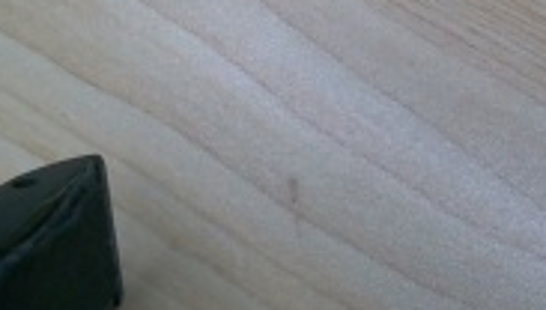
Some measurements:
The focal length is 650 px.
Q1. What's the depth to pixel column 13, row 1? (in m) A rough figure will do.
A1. Its depth is about 0.13 m.

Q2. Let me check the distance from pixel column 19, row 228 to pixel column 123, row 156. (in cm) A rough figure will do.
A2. It's about 5 cm.

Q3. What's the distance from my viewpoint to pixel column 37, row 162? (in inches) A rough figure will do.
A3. Close to 5 in.

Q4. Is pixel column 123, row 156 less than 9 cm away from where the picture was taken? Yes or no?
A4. No

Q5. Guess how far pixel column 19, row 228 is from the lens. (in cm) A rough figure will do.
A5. Approximately 7 cm.

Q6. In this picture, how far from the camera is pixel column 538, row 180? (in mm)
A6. I'd estimate 104 mm.

